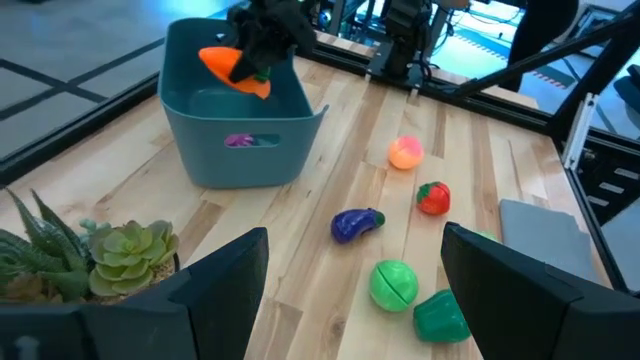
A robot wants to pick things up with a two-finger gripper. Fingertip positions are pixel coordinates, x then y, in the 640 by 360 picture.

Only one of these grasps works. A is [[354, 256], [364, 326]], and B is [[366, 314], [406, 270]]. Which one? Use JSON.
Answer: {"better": "B", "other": "slips"}

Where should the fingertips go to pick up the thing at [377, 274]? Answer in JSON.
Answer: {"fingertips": [[361, 268], [415, 315]]}

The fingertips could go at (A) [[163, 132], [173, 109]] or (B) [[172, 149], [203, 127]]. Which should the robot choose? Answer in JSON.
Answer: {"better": "B", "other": "finger_hits_object"}

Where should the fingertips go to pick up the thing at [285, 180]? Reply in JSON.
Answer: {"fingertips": [[153, 96], [176, 103]]}

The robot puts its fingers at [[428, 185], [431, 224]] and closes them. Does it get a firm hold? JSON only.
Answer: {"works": true}

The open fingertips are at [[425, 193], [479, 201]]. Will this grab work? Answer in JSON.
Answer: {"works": false, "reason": "finger_hits_object"}

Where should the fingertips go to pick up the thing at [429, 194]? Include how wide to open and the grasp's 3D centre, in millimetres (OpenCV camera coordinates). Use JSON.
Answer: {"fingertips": [[412, 188], [451, 217]], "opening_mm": 66, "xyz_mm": [152, 27, 454]}

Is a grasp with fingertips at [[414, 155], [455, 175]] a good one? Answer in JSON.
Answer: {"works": false, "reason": "finger_hits_object"}

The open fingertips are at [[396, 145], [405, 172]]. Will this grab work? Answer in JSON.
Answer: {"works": true}

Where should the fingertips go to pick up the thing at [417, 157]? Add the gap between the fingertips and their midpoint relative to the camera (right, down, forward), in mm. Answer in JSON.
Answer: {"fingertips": [[381, 157], [426, 160]], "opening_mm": 77, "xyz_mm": [128, -38, 512]}

